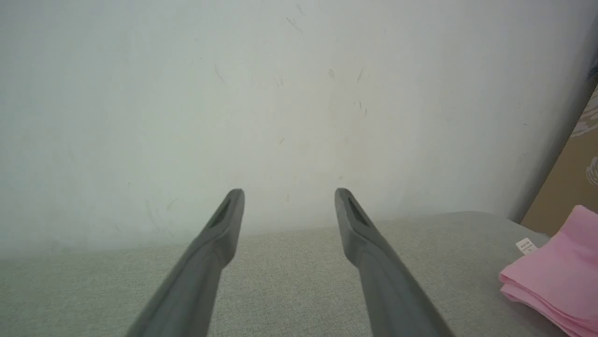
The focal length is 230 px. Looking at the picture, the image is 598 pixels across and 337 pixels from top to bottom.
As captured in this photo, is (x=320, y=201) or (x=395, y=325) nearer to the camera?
(x=395, y=325)

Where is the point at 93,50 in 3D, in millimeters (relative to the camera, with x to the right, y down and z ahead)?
(-275, -152, 299)

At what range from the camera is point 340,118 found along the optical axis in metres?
0.467

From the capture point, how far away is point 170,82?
34.5 centimetres

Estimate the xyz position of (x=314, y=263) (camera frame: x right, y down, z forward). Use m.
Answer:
(0.023, 0.135, 0.309)

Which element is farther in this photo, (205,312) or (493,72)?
(493,72)

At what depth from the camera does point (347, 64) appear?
43.0cm

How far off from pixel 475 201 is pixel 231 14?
2.934 feet

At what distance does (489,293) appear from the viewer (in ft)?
0.917

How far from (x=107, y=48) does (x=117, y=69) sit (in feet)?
0.092

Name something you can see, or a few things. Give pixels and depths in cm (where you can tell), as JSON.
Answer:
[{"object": "garment", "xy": [560, 276]}, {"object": "pale wall", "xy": [280, 93], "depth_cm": 40.8}]

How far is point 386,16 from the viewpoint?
0.421 meters

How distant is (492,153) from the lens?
699 mm

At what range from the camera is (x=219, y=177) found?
0.427 metres

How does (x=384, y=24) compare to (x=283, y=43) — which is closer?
(x=283, y=43)

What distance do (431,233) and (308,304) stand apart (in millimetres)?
291

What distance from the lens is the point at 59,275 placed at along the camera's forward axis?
0.824ft

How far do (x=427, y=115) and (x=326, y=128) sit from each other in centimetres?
26.8
